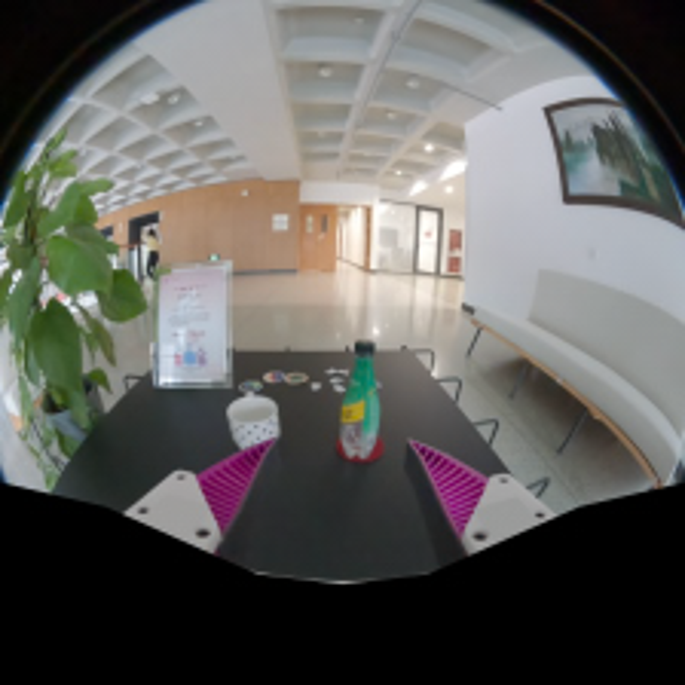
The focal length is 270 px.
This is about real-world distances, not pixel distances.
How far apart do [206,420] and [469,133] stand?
4393 mm

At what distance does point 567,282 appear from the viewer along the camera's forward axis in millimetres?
1416

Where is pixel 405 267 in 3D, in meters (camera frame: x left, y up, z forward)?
(-1.610, 1.916, 6.613)

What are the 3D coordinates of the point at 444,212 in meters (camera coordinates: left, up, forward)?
(-2.701, 3.418, 6.124)

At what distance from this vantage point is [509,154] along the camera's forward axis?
77.04 inches

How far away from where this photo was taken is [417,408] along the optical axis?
609 mm

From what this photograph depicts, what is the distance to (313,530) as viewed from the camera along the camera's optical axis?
0.298 m

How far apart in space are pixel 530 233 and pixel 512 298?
758 millimetres

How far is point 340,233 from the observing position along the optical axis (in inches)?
263.71

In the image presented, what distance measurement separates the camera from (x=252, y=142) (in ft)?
11.851

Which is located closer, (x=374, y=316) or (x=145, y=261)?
(x=374, y=316)

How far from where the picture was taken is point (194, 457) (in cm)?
40.2

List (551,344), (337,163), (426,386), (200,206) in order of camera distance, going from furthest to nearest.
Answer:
(200,206), (337,163), (551,344), (426,386)

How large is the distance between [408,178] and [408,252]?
2.147 m

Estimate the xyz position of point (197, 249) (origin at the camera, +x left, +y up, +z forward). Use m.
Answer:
(4.033, 2.563, 6.303)

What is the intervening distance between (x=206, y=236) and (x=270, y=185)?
2.259 metres

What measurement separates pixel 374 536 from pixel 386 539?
1.8 centimetres

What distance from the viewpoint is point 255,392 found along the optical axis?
2.117 feet

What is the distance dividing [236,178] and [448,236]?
594.4 centimetres

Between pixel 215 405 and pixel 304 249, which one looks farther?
pixel 304 249

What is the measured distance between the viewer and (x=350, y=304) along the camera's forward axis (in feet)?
12.835

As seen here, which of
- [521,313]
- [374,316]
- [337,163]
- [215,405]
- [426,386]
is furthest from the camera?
[337,163]
